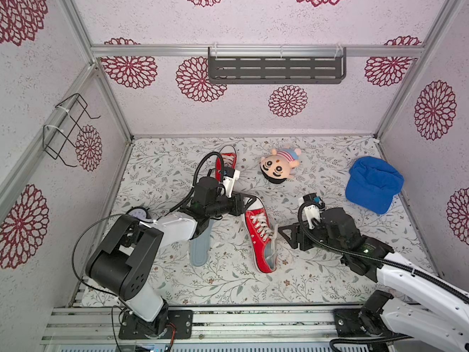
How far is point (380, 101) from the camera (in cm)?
114.7
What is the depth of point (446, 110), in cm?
88.3
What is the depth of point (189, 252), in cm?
89.0
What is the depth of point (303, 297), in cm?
80.6
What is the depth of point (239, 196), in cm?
79.5
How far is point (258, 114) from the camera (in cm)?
120.8
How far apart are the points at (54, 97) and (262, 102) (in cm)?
74.1
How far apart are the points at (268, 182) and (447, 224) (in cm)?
61.6
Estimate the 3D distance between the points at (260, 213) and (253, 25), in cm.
63.0
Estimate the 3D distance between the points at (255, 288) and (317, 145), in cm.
67.3
